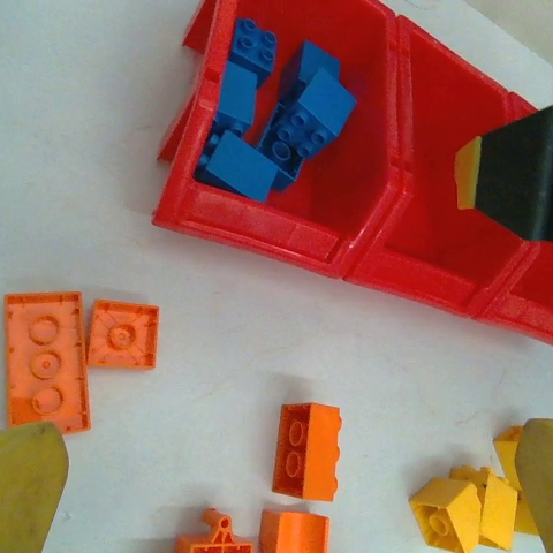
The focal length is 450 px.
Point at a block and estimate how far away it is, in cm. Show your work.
Pixel: (125, 328)
Endpoints: (90, 332), (157, 337)
Apparent size = sqrt((157 - 90)**2 + (337 - 332)**2) = 67 px
Actual size ~ 3.2 cm
Depth = focal length * actual size / apparent size = 450 * 3.2 / 67 = 21.5 cm
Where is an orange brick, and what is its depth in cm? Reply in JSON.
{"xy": [45, 334], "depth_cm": 20.7}
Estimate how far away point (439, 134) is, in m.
0.388
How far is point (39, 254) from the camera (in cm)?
22.2
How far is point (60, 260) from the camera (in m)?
0.225
